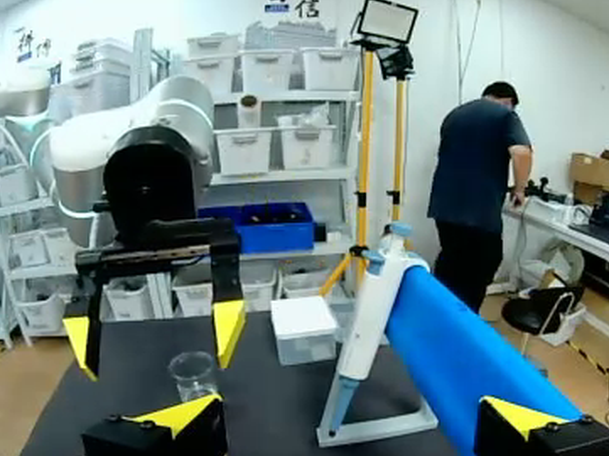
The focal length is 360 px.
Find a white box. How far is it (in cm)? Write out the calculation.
Position in the image: (302, 321)
Edge pixels: (275, 334), (337, 324)
Span in pixels = √((337 - 275)² + (334 - 324)²) = 63 px
True span ≈ 10.5 cm
Depth = focal length · true span / span in pixels = 360 · 10.5 / 63 = 60.0 cm
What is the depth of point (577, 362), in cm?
179.9
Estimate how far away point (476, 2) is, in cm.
203.1
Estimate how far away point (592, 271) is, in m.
2.72
